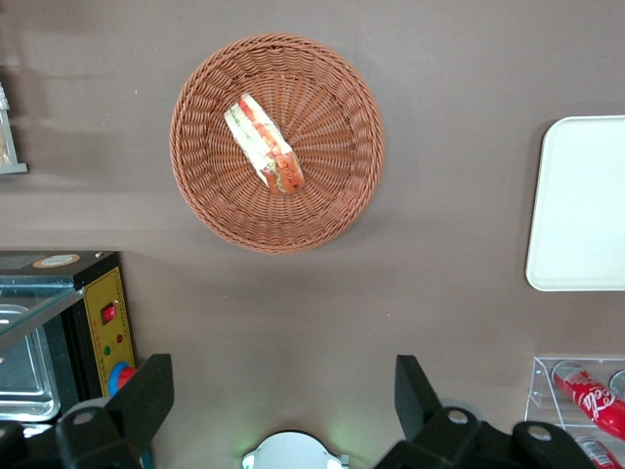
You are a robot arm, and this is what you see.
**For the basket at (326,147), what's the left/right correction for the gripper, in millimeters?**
right: 31 millimeters

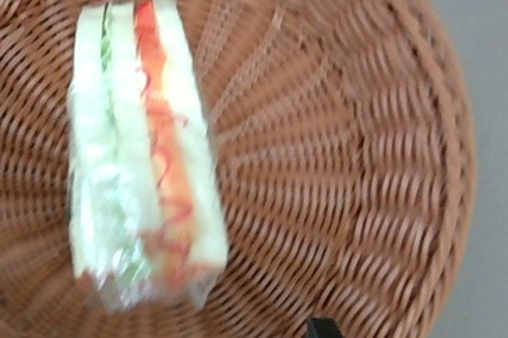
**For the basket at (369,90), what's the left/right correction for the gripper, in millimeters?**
right: 102 millimeters

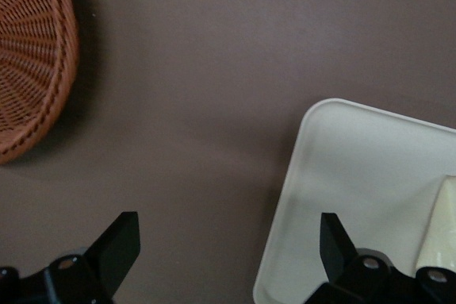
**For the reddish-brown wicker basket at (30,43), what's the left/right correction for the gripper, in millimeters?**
left: 243 millimeters

